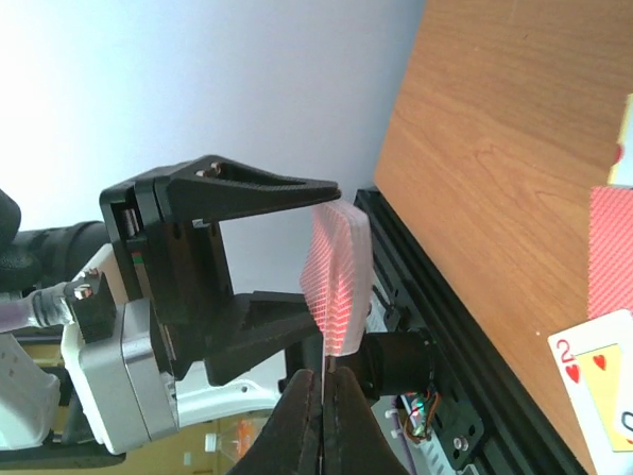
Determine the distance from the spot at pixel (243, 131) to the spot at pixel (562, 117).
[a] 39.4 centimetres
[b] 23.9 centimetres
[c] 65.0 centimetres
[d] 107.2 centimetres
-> a
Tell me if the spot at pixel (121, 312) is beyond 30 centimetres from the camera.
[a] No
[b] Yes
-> a
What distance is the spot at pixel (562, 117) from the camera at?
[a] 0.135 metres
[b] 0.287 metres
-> b
